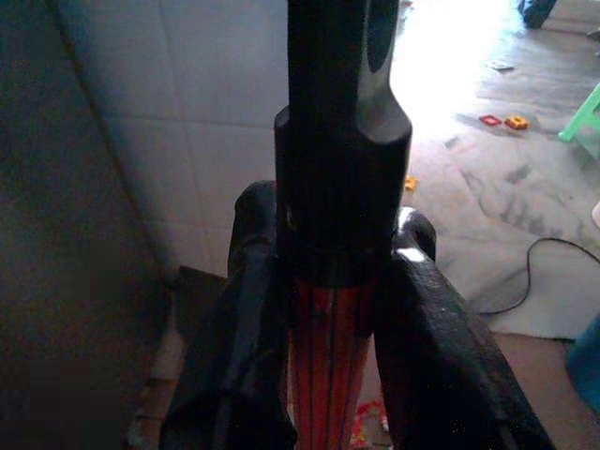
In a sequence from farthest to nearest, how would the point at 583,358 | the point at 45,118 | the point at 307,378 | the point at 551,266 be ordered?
the point at 551,266 > the point at 583,358 > the point at 45,118 > the point at 307,378

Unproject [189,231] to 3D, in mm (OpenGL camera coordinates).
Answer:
(-233, -15, -784)

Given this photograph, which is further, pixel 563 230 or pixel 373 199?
pixel 563 230

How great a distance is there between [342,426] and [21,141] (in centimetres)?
45.5

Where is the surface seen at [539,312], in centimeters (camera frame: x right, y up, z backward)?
(58.1, -21.8, -93.8)

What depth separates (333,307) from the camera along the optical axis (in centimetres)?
8.2

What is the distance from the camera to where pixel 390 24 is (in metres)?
0.064

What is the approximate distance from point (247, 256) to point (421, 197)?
1227 mm

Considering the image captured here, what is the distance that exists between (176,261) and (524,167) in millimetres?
1236

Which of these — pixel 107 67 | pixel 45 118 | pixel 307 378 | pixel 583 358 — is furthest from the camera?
pixel 583 358

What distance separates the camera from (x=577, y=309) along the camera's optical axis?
94.5cm

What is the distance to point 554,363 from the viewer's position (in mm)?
856

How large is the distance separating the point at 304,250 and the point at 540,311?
1.066 metres

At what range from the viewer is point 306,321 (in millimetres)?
87

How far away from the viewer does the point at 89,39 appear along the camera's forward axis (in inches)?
20.55

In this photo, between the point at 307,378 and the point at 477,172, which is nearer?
the point at 307,378

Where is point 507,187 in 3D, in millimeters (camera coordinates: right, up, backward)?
(691, 122, -1290)

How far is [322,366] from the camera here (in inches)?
3.79

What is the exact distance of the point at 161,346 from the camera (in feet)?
2.608

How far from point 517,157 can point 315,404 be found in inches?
61.41

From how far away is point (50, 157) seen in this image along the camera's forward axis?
0.454 metres

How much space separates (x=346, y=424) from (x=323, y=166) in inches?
3.72

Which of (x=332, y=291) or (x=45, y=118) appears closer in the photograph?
(x=332, y=291)
